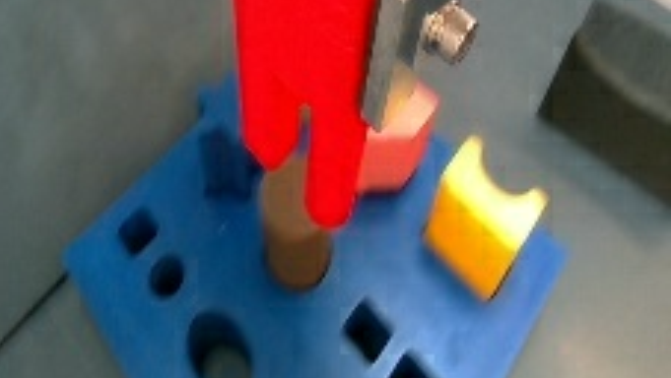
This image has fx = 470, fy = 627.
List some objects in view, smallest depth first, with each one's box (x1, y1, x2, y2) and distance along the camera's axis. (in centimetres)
brown cylinder: [260, 157, 331, 289]; 25.1 cm
yellow block: [426, 136, 547, 301]; 25.2 cm

